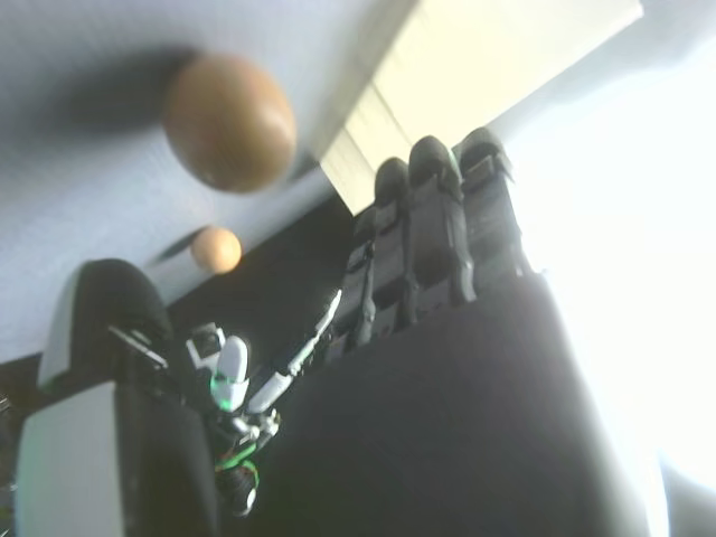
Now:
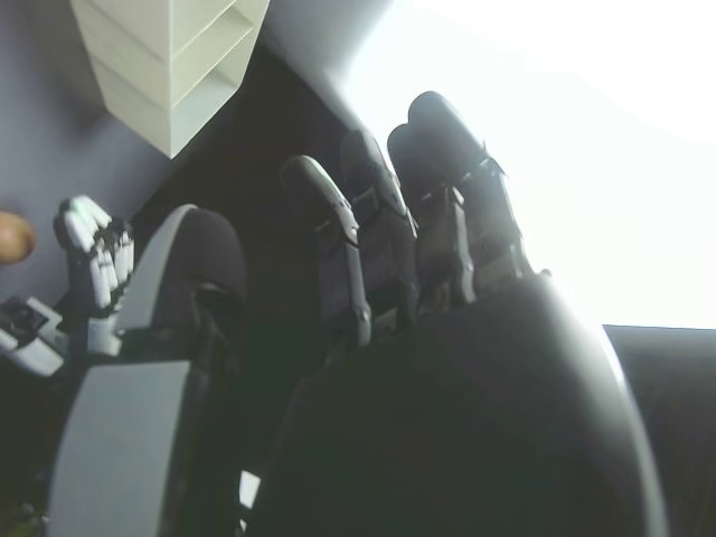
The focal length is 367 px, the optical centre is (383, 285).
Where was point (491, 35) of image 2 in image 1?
[666, 174]
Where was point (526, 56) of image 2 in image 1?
[697, 201]
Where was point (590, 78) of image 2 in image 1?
out of view
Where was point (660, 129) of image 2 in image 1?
out of view
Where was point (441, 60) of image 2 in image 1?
[605, 183]
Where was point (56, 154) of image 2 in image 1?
[274, 191]
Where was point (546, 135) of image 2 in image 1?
[696, 276]
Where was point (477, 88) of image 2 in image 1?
[634, 215]
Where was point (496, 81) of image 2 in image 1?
[657, 214]
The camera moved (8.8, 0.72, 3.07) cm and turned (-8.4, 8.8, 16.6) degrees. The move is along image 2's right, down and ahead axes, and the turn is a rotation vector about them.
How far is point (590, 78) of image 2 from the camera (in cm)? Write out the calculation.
Same point in image 1: out of view, so can't triangulate
Depth ~ 41.5 cm
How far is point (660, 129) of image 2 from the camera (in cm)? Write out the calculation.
Same point in image 1: out of view, so can't triangulate
Depth ~ 41.8 cm
